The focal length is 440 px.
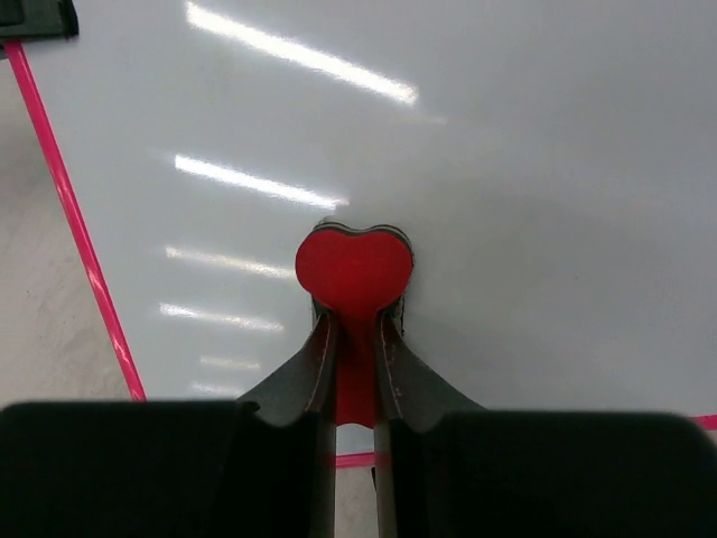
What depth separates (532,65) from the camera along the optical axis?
14.2 centimetres

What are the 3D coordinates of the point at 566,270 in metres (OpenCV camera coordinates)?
(0.073, -0.002, 0.154)

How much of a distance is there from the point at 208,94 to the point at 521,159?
4.45 inches

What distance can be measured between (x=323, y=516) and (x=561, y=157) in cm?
13.1

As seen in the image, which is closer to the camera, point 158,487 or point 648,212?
point 158,487

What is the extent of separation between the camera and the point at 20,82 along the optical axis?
6.19 inches

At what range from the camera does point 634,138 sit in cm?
14.4

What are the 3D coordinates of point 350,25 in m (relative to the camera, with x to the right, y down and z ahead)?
(-0.003, -0.084, 0.146)

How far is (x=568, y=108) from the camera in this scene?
144 millimetres

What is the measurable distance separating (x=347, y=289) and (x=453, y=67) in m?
0.082

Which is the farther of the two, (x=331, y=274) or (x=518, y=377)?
(x=518, y=377)

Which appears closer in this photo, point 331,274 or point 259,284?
point 331,274

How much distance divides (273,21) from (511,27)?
0.079 m

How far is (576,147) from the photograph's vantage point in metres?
0.146

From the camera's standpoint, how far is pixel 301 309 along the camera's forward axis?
166mm

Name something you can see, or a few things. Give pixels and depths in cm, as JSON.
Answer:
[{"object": "red eraser", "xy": [354, 267], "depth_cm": 14.0}]

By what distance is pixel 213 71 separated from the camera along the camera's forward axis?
155 mm

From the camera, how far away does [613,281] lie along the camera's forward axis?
0.503 feet
